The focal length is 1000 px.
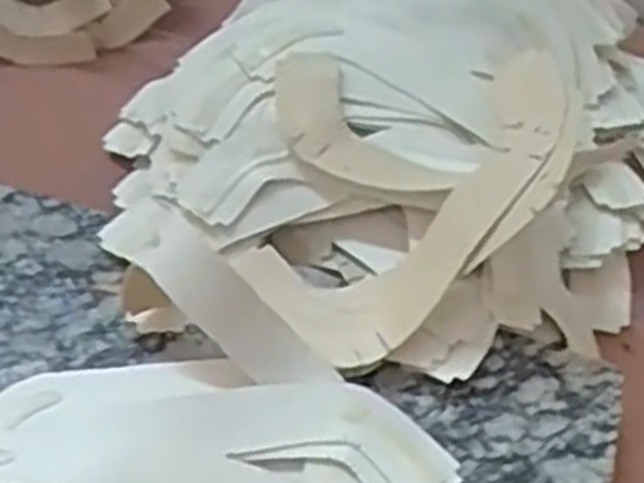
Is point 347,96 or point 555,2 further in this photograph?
point 555,2

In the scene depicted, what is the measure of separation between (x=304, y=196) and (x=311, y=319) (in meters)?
0.06

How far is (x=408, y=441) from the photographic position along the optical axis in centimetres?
37.9

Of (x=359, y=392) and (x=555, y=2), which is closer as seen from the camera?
(x=359, y=392)

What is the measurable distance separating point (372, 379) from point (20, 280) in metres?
0.15

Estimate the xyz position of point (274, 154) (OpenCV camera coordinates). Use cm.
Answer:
(-2.1, -3.8, 43.5)

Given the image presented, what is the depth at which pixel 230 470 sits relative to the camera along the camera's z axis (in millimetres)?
359

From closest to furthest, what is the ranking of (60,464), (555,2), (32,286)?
(60,464) → (32,286) → (555,2)

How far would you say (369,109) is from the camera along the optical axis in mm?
449

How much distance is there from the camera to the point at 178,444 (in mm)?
365

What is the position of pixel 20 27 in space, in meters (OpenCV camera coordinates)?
(-0.170, -0.120, 0.568)

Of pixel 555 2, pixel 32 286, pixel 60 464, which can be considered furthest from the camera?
pixel 555 2

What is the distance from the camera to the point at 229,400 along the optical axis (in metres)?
0.37

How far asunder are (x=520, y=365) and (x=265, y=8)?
0.22m

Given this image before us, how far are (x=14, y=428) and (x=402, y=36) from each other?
0.765 feet

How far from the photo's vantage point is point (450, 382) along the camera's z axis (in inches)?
15.45

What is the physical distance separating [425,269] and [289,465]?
0.305ft

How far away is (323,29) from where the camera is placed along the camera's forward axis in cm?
45.4

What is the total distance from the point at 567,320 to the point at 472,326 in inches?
2.25

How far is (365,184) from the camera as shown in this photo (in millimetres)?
430

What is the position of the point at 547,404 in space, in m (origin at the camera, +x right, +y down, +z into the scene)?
(0.090, 0.065, 0.399)

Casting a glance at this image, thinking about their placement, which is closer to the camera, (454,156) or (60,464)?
(60,464)

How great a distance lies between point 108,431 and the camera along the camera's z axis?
0.37m
